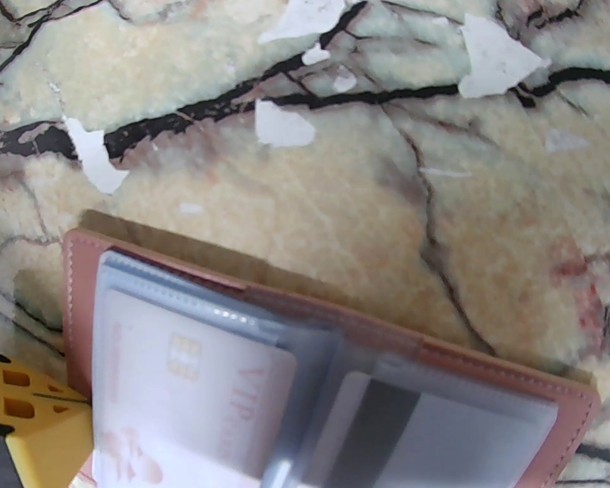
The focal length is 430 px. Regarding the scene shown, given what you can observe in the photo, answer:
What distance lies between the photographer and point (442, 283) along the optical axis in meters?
0.096

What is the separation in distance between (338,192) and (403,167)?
1.6 cm

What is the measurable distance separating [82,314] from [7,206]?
0.054 meters

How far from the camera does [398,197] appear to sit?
9.5 cm

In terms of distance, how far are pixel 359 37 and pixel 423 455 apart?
100mm

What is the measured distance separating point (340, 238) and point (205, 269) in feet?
0.110

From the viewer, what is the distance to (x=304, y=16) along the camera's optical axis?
9.3 cm

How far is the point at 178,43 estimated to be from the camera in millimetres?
101

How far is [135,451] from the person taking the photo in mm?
110

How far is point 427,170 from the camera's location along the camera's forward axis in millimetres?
93

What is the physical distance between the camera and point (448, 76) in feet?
0.290

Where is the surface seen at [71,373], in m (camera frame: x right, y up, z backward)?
(-0.077, -0.043, -0.121)

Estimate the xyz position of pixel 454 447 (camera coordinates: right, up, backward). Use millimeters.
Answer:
(38, -48, -89)

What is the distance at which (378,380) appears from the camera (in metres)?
0.092

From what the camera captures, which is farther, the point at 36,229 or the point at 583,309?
the point at 36,229

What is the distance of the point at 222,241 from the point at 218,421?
0.047m

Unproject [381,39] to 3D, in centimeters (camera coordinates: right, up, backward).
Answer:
(2.0, 4.8, -9.0)

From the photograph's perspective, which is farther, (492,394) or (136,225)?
(136,225)

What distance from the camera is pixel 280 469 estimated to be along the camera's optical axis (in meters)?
0.100

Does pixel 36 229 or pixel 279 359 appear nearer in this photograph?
pixel 279 359
